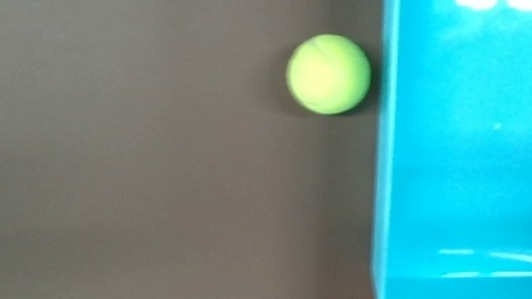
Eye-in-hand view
Q: Measure the width of the tennis ball from the image. Give it in cm.
A: 6.8 centimetres
Q: Tell me how far into the scene the tennis ball sits, measured from the camera. Give it in cm.
A: 42.3 centimetres
